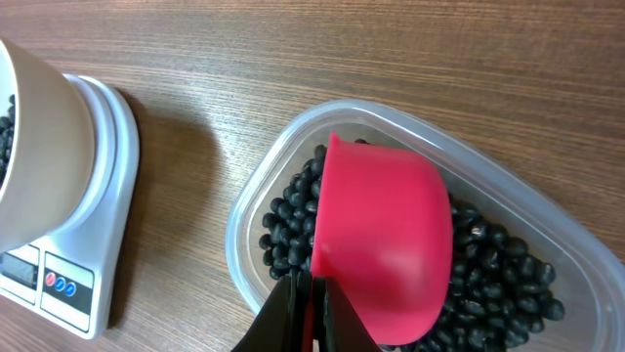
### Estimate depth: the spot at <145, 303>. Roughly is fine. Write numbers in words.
twenty-seven centimetres

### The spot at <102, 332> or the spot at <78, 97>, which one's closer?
the spot at <78, 97>

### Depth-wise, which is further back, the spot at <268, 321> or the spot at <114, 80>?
the spot at <114, 80>

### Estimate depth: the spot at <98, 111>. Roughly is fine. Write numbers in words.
twenty-five centimetres

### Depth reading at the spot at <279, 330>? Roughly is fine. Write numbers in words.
six centimetres

